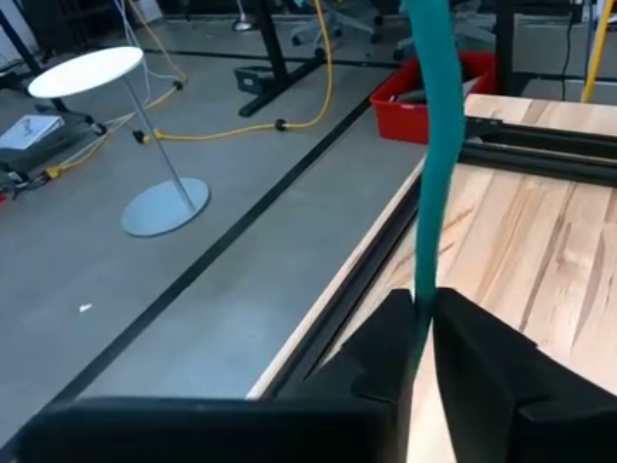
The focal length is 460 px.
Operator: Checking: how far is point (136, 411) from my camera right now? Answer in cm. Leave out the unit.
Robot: 4
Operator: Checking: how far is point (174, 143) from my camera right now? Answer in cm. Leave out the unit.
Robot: 266
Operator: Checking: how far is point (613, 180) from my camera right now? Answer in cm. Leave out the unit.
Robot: 46
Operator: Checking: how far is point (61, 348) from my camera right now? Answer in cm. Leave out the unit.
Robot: 165
